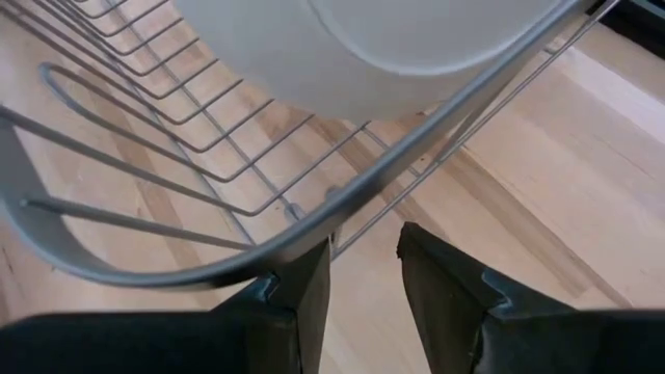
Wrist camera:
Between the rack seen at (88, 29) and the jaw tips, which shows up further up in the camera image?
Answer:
the rack seen at (88, 29)
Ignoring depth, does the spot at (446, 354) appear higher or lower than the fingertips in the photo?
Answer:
lower
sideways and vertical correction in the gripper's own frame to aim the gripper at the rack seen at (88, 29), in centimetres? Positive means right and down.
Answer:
(-20.2, -8.1)
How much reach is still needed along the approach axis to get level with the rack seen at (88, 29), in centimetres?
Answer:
19.2
